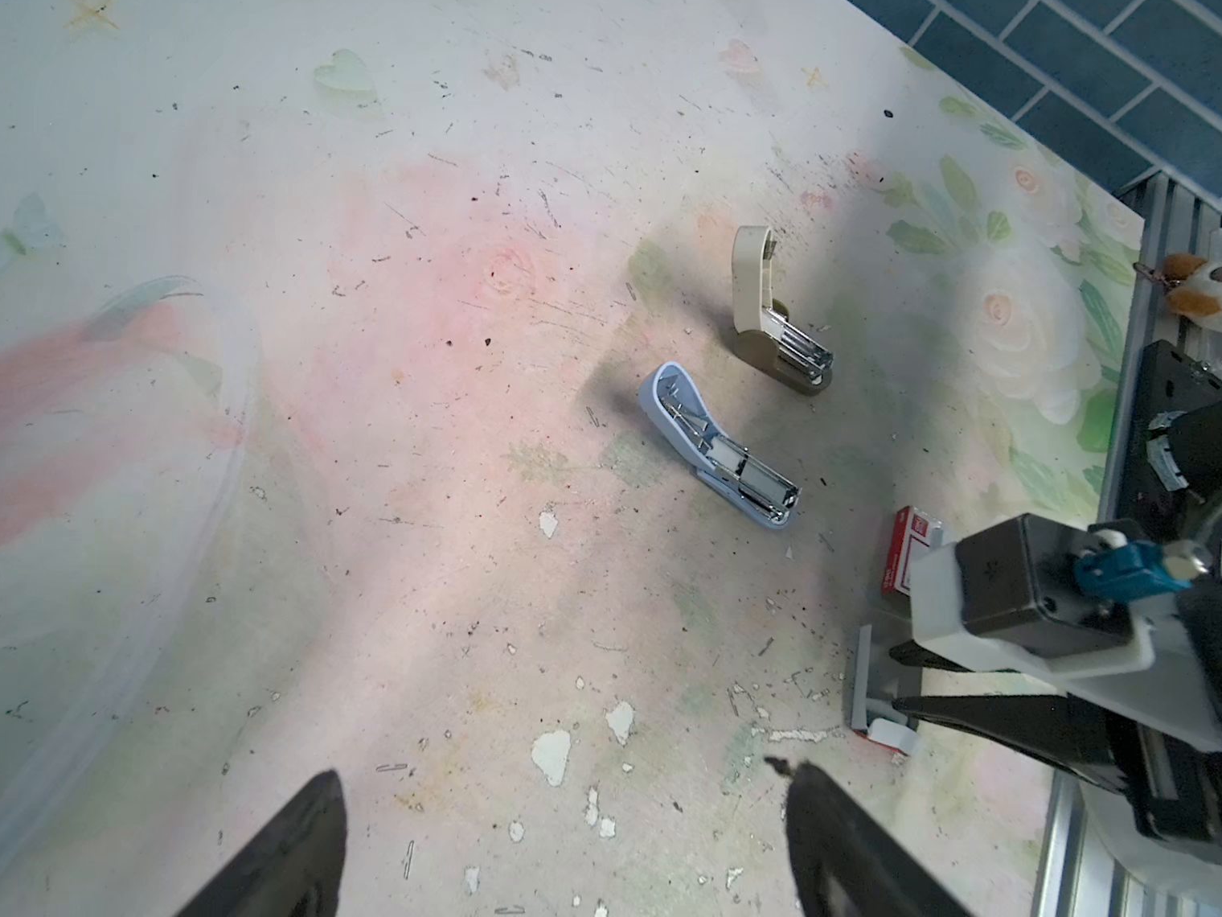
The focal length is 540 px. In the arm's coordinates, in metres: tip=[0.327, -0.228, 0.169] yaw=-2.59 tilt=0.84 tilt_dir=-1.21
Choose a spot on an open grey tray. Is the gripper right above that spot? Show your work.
Open grey tray: pixel (866, 686)
Spot straight below the gripper: (481, 734)
Offset right in the image ~ 0.197 m
Offset up in the image ~ 0.017 m
Image right, in the arm's axes = (cos(yaw), sin(yaw)) = (cos(-2.59), sin(-2.59)) = (-0.852, -0.524)
Image up, in the arm's axes = (-sin(yaw), cos(yaw)) = (0.524, -0.852)
Move = offset right * image right + offset up * image up = 0.197 * (-0.852, -0.524) + 0.017 * (0.524, -0.852) = (-0.159, -0.118) m
Goal = tip + move = (0.327, -0.228) + (-0.159, -0.118) = (0.168, -0.346) m
Distance to move = sqrt((-0.159)**2 + (-0.118)**2) = 0.198 m
Lined up (within 0.02 m)? 0.198 >= 0.02, so no
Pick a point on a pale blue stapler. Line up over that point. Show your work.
Pale blue stapler: pixel (715, 445)
Spot straight below the gripper: (481, 734)
Offset right in the image ~ 0.118 m
Offset up in the image ~ 0.131 m
Image right, in the arm's axes = (cos(yaw), sin(yaw)) = (cos(-2.59), sin(-2.59)) = (-0.852, -0.524)
Image up, in the arm's axes = (-sin(yaw), cos(yaw)) = (0.524, -0.852)
Move = offset right * image right + offset up * image up = 0.118 * (-0.852, -0.524) + 0.131 * (0.524, -0.852) = (-0.032, -0.173) m
Goal = tip + move = (0.327, -0.228) + (-0.032, -0.173) = (0.295, -0.401) m
Distance to move = sqrt((-0.032)**2 + (-0.173)**2) = 0.176 m
Lined up before the move (within 0.02 m)? 0.176 >= 0.02, so no
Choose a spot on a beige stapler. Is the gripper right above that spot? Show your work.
Beige stapler: pixel (773, 320)
Spot straight below the gripper: (481, 734)
Offset right in the image ~ 0.159 m
Offset up in the image ~ 0.205 m
Image right, in the arm's axes = (cos(yaw), sin(yaw)) = (cos(-2.59), sin(-2.59)) = (-0.852, -0.524)
Image up, in the arm's axes = (-sin(yaw), cos(yaw)) = (0.524, -0.852)
Move = offset right * image right + offset up * image up = 0.159 * (-0.852, -0.524) + 0.205 * (0.524, -0.852) = (-0.028, -0.258) m
Goal = tip + move = (0.327, -0.228) + (-0.028, -0.258) = (0.299, -0.486) m
Distance to move = sqrt((-0.028)**2 + (-0.258)**2) = 0.260 m
Lined up (within 0.02 m)? 0.260 >= 0.02, so no
